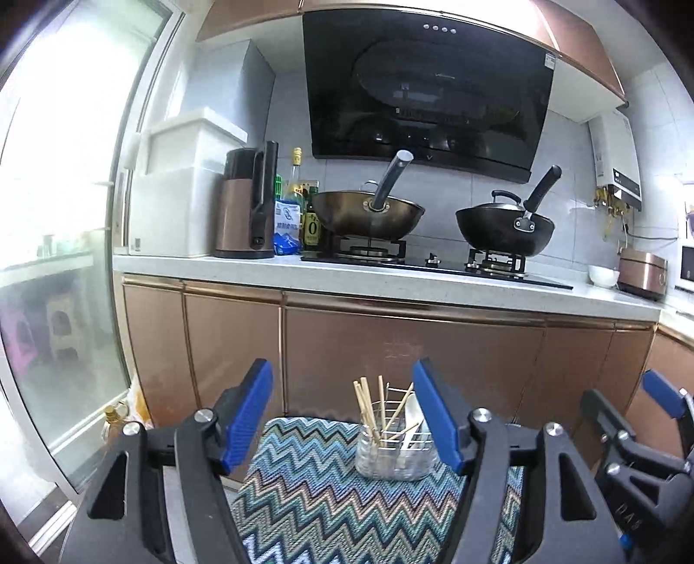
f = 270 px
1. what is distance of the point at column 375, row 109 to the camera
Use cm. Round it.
Approximately 76 cm.
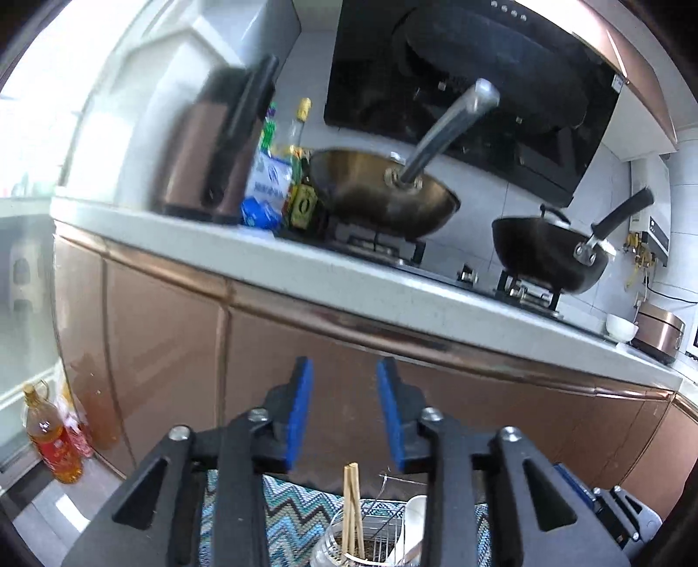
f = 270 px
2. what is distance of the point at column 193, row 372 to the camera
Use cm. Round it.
Approximately 31 cm.
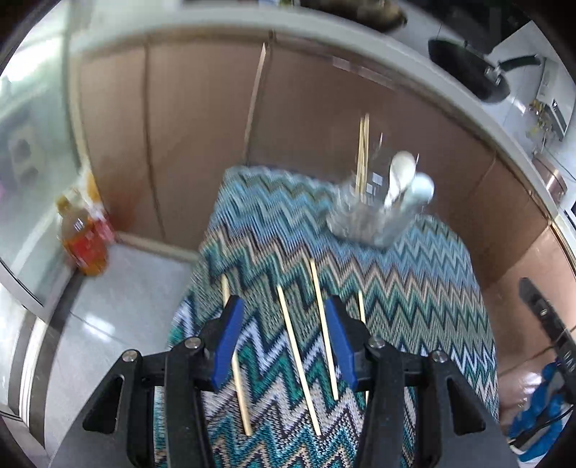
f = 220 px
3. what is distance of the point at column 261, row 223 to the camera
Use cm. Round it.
Approximately 35 cm.
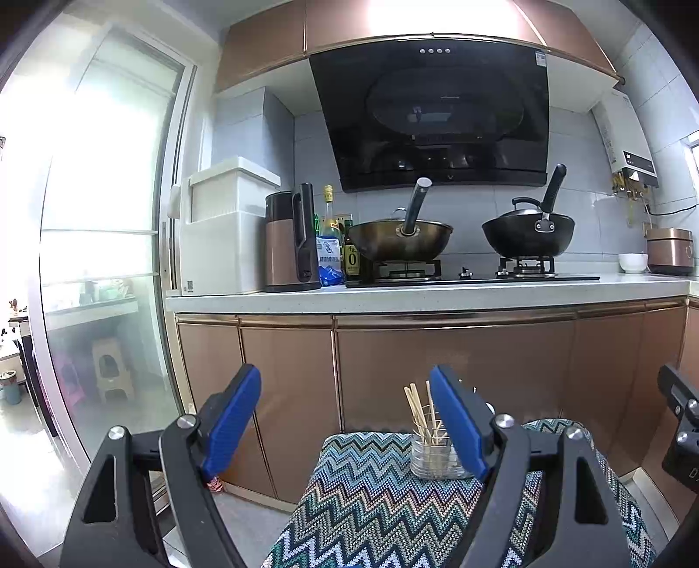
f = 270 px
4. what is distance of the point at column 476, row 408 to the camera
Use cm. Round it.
Approximately 8 cm.
